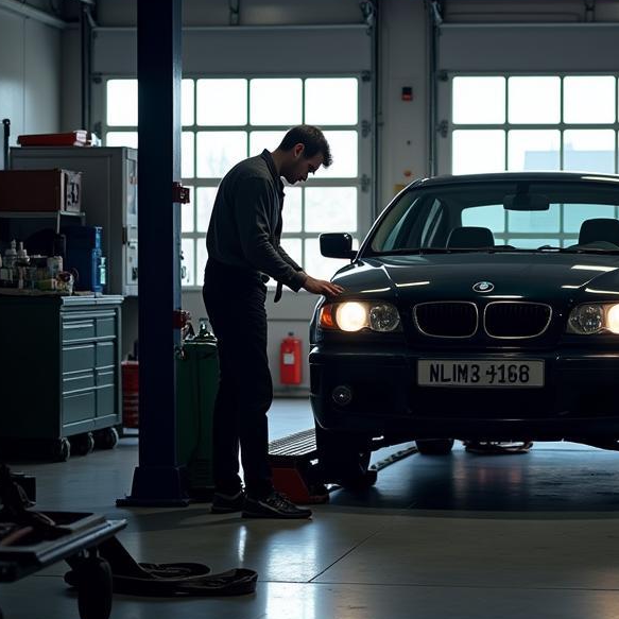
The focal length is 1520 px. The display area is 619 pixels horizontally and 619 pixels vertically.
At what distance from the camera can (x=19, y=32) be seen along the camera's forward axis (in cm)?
1630

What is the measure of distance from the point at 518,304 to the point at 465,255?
31.1 inches

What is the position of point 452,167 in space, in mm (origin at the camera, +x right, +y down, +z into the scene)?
(1626, -1613, 17243)

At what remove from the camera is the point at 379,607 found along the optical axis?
15.7ft

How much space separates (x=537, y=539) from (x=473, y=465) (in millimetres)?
3076

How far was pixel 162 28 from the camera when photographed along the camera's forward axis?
7.52 metres

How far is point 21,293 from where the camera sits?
10243 millimetres

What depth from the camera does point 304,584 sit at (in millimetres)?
5208

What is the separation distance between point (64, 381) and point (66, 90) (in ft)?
27.1

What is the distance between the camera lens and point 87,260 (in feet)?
39.6

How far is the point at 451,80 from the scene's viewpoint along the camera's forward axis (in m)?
17.2

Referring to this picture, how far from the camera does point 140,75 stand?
24.8ft

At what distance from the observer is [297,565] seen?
561 centimetres

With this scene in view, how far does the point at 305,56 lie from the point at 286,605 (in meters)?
13.2

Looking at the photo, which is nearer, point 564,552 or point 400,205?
point 564,552

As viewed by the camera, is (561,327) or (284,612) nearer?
(284,612)

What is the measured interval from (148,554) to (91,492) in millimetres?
2383

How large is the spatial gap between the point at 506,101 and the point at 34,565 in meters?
14.1

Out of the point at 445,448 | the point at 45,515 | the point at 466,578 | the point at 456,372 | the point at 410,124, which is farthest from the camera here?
the point at 410,124

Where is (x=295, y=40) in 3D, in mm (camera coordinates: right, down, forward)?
(-154, -3057, 17447)

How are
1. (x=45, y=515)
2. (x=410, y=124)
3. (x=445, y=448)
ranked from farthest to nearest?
(x=410, y=124), (x=445, y=448), (x=45, y=515)

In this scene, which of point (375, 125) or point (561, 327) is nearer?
point (561, 327)

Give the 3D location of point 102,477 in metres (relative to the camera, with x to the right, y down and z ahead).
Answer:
(-1.22, 0.99, 8.96)
